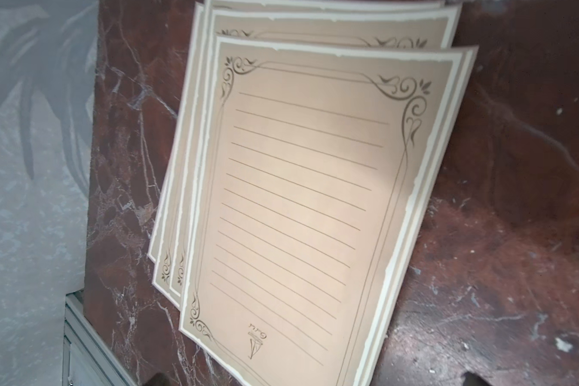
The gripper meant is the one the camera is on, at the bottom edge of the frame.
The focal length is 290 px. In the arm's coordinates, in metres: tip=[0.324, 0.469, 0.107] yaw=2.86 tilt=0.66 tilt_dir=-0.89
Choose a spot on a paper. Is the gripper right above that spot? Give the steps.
Paper: at (319, 145)
Where the gripper would land: (397, 299)
Offset right in the image: about -0.056 m
Offset up in the image: about 0.085 m
Image right, in the arm's axes = (cos(yaw), sin(yaw)) = (cos(2.86), sin(2.86)) = (-0.961, 0.278)
Image up, in the arm's axes = (-sin(yaw), cos(yaw)) = (-0.278, -0.961)
Move = offset right * image right + offset up * image up = -0.056 * (-0.961, 0.278) + 0.085 * (-0.278, -0.961) = (0.030, -0.097) m
New position = tip + move = (0.324, 0.469) + (0.030, -0.097) = (0.354, 0.372) m
Distance to move = sqrt(0.030^2 + (-0.097)^2) = 0.102 m
Lined up (within 0.02 m)? 0.102 >= 0.02, so no
